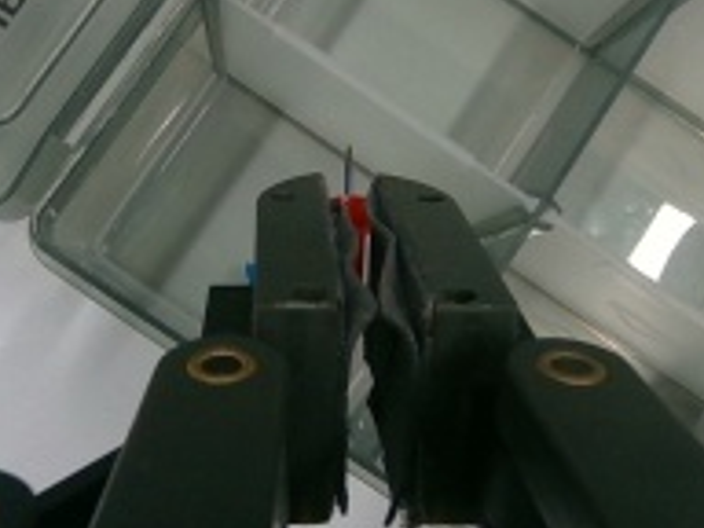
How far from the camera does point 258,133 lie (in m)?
0.16

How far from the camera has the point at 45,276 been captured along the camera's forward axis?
157 millimetres

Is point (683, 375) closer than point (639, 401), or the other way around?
point (639, 401)

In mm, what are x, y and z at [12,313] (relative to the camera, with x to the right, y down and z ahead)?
(-69, 10, 156)

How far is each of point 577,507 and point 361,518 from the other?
10.5cm

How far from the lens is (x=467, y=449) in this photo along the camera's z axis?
0.09 m

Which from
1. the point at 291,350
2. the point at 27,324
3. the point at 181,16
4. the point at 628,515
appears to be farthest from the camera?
the point at 27,324

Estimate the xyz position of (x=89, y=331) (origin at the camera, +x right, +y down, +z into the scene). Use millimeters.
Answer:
(-53, 14, 158)

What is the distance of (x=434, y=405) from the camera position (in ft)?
0.27

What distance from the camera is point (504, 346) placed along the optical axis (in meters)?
0.08

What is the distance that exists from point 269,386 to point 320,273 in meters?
0.02

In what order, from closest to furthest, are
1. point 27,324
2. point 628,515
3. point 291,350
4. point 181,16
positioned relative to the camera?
point 628,515
point 291,350
point 181,16
point 27,324

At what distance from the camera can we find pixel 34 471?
0.15 meters

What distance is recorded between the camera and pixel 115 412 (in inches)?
6.20

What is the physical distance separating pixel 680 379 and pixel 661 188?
4.0cm

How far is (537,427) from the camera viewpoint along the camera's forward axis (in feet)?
0.23

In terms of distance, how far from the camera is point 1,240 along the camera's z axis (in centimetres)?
15.7

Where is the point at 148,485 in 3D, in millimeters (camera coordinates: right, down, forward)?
(-16, 17, 60)

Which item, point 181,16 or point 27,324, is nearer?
point 181,16

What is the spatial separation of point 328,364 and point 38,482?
101mm

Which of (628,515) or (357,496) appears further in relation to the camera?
(357,496)

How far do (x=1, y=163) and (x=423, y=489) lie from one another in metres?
0.10

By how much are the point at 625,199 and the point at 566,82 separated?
28 millimetres
